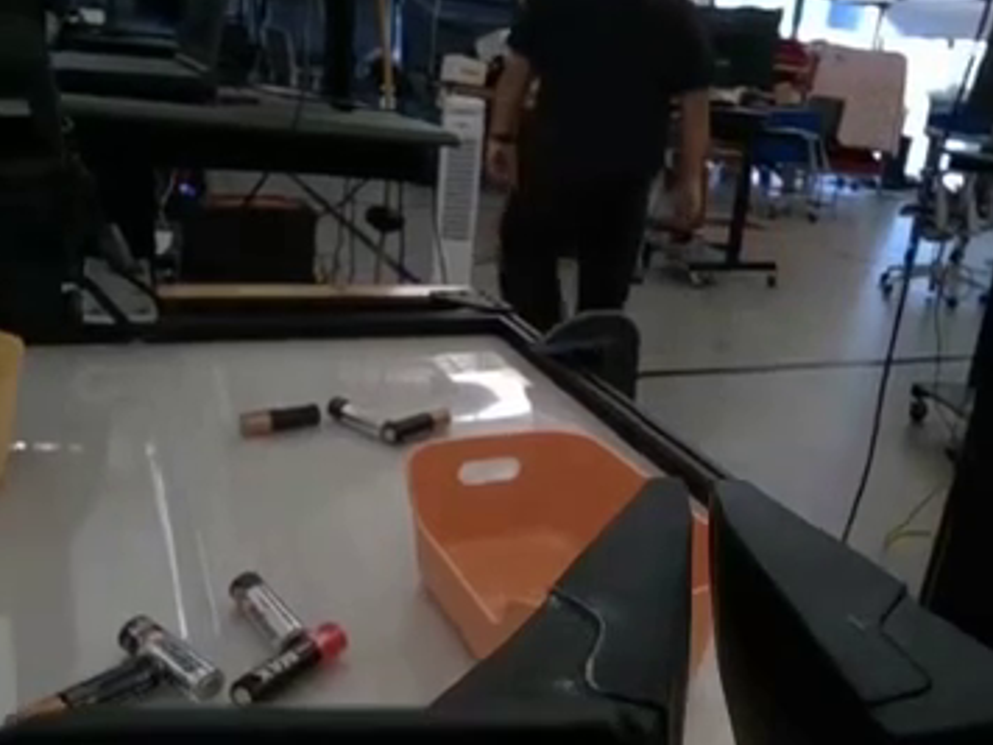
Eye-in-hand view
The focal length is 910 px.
Is the dark battery at <322, 648> left or right of the robot hand? Left
how far up or down should you move the gripper, in its own frame, to line up on the dark battery at <322, 648>? 0.172 metres down
distance gripper fingertips→the orange tray at <520, 495>? Around 0.355 metres
Along the tool's pointing axis, how far past the tip is the dark battery at <322, 648>? Around 0.196 metres
